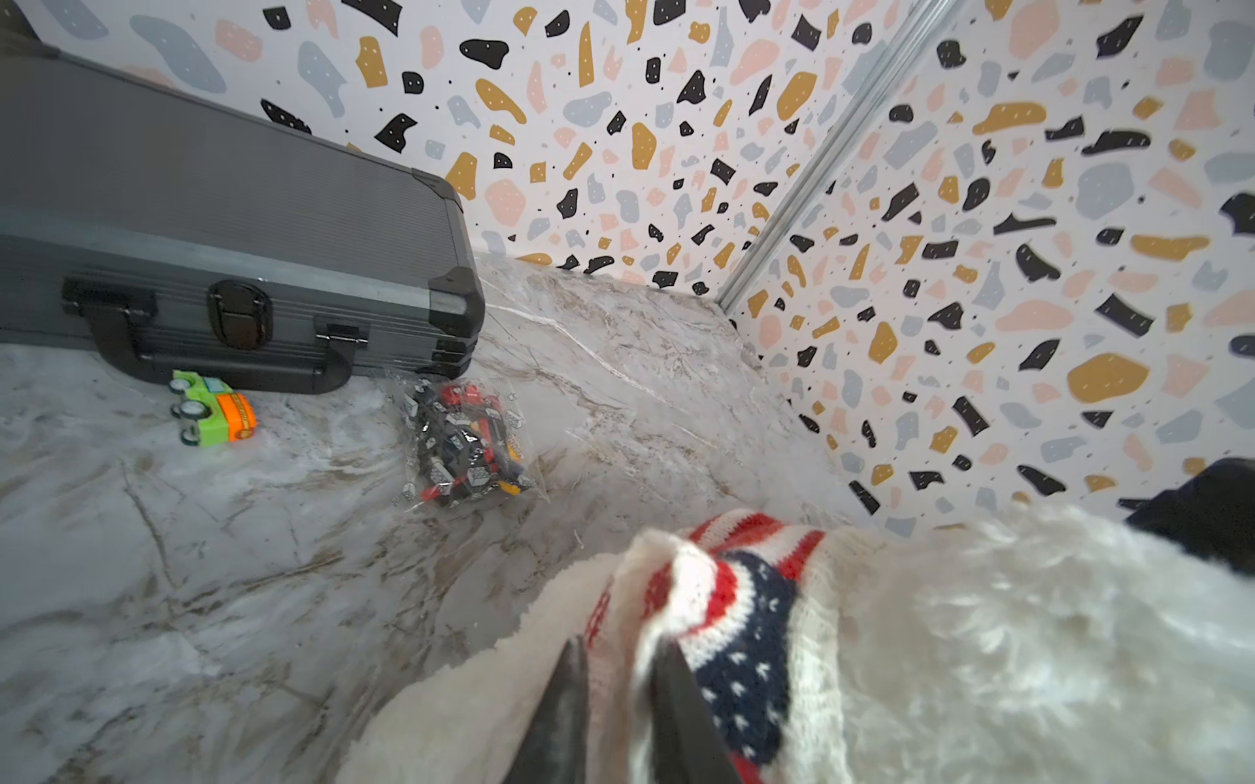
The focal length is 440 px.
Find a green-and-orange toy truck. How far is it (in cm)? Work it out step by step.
Location: (216, 412)
Edges: (210, 377), (216, 444)
Size in pixels = sqrt((216 - 210)^2 + (444 - 377)^2) = 67 px
Physical size ≈ 4.6 cm
Distance from the camera = focal length * physical size / size in pixels = 440 * 4.6 / 67 = 30.2 cm
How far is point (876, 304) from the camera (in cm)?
72.8
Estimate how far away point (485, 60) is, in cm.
48.3
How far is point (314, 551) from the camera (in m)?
0.293
